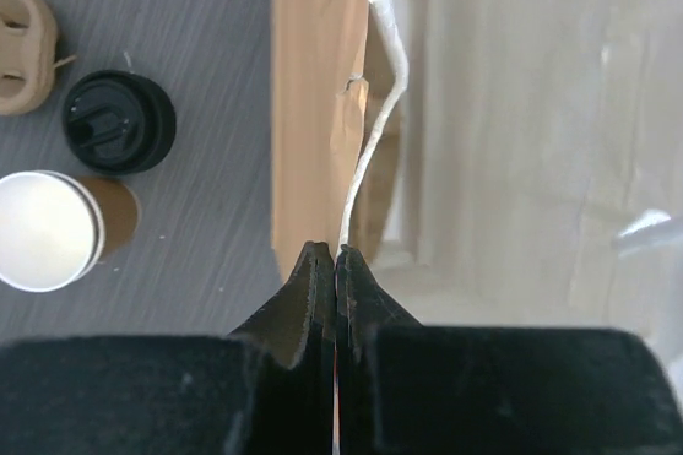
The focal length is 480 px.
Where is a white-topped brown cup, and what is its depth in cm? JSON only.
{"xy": [41, 231], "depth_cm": 34.2}
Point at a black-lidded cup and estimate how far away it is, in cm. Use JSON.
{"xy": [118, 119], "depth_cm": 39.7}
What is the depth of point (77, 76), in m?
0.434
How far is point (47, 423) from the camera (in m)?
0.030
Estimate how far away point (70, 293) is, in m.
0.456
